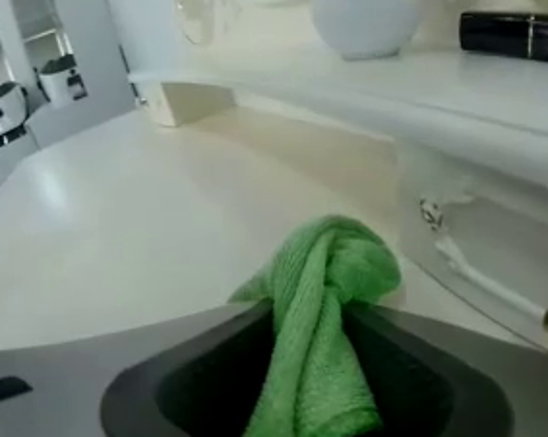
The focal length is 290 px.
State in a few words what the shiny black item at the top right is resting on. A white shelf
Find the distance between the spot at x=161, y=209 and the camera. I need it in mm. ~248 mm
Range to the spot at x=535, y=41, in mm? ~79 mm
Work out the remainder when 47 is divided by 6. The remainder is 5
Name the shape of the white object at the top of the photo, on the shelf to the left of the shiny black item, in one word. Round
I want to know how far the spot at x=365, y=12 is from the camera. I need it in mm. ~112 mm
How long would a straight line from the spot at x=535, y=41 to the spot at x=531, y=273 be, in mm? ~98 mm
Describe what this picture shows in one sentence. A dark gripper holds a bunched-up green cloth over a pale, smooth surface, with a white shelf holding a few objects above it.
